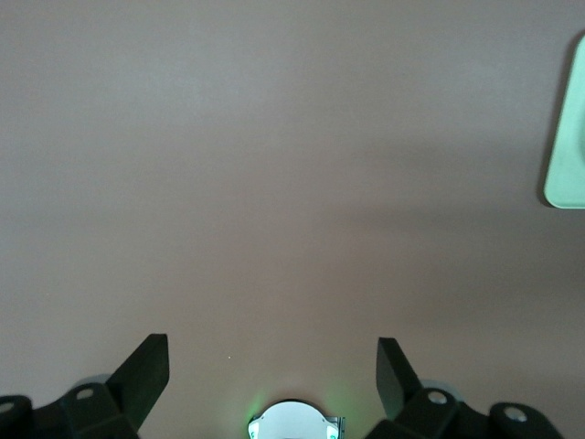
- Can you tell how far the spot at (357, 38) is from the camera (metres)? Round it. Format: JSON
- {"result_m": 0.52}
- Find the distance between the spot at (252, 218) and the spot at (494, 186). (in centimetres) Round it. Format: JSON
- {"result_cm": 40}
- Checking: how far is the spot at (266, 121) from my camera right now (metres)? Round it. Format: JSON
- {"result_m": 0.56}
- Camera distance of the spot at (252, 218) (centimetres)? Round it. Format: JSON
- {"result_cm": 61}
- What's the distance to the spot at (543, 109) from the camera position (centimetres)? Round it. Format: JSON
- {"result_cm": 54}
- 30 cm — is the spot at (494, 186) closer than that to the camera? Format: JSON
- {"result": false}
